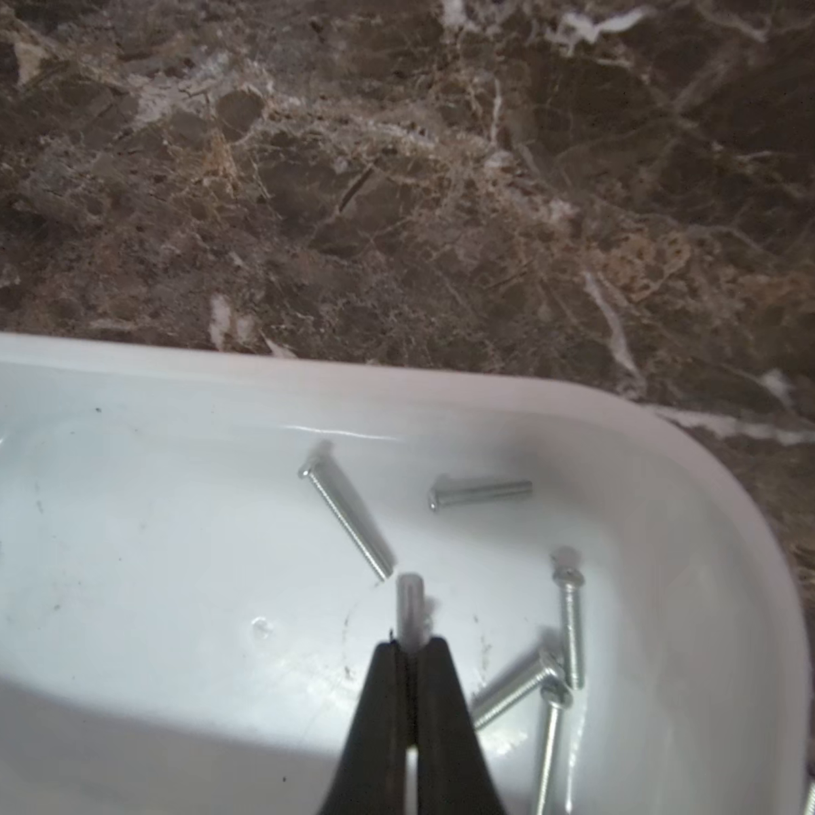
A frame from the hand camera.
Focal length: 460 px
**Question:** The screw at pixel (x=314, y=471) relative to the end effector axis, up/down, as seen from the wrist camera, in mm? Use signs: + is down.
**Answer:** -2

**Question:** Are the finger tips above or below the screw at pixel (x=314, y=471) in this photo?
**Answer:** below

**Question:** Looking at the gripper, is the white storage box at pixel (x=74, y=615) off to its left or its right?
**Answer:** left

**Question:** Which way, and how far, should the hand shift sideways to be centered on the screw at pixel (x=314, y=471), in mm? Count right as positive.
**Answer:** -30

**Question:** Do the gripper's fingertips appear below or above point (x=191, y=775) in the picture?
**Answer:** above

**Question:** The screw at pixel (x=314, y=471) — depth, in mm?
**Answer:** 154

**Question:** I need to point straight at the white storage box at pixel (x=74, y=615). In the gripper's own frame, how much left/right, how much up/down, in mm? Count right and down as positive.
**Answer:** [-119, 48]

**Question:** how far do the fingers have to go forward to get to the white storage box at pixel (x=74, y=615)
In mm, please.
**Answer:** 53

